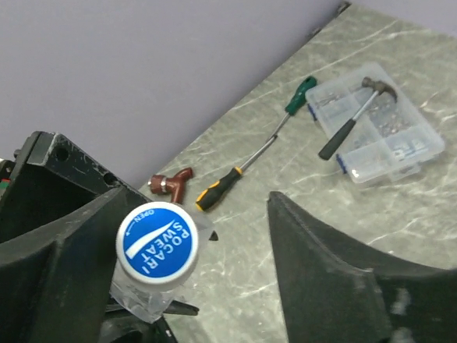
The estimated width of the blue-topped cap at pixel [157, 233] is 2.9 cm.
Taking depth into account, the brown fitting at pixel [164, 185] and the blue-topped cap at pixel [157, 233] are 53.9 cm apart.
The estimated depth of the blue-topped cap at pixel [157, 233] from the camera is 11.8 cm.
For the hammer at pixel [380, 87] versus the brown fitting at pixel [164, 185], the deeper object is the brown fitting.
